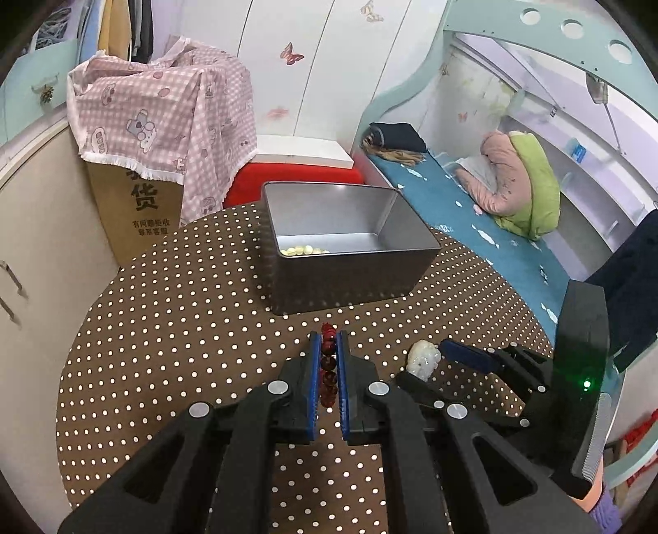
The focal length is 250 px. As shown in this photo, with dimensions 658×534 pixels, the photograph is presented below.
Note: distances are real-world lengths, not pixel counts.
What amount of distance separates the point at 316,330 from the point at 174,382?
0.12 meters

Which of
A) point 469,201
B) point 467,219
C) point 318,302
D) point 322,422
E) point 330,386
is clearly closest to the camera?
point 330,386

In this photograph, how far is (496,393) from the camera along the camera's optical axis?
196mm

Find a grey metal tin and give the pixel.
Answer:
[341, 247]

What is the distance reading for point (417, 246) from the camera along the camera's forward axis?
237 millimetres

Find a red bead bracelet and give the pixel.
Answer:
(327,369)

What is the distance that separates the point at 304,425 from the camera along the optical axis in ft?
0.23

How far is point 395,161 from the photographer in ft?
4.23

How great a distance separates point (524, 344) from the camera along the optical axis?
0.25 meters

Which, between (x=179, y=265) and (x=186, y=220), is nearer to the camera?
(x=179, y=265)

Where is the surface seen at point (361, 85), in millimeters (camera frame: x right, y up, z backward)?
(180, 1089, -1151)

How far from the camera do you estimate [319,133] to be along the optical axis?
53.58 inches

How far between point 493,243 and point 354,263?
1.13 metres

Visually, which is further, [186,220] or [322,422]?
[186,220]

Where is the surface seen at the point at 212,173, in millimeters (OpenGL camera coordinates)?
(-328, 282, -614)

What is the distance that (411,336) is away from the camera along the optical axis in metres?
0.22

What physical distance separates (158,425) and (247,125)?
1223 millimetres

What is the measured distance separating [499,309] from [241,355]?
0.31 metres

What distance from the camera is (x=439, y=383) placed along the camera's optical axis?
0.19m
